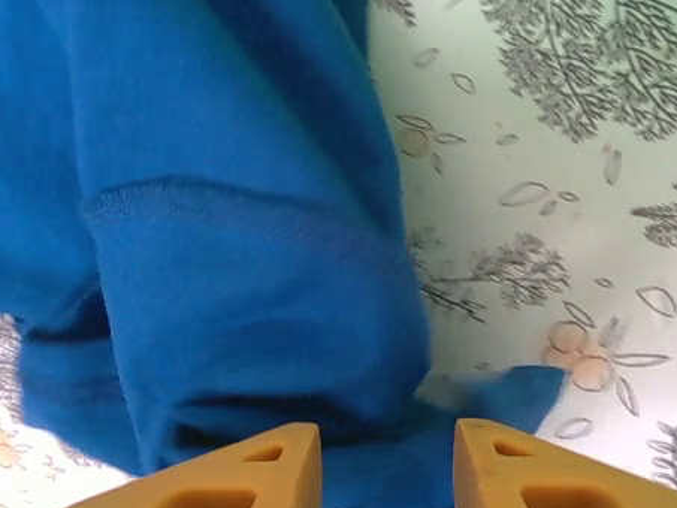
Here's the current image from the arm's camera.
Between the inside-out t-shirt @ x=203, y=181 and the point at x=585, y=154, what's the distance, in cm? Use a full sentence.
The segment joining the inside-out t-shirt @ x=203, y=181 and the point at x=585, y=154 has a length of 8.5cm.
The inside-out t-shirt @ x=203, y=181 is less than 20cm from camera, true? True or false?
True.
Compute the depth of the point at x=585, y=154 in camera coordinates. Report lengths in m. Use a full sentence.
Relative to the camera, the point at x=585, y=154 sits at a depth of 0.132m.
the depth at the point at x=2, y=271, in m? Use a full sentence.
From the viewpoint of this photo, the point at x=2, y=271 is 0.210m away.
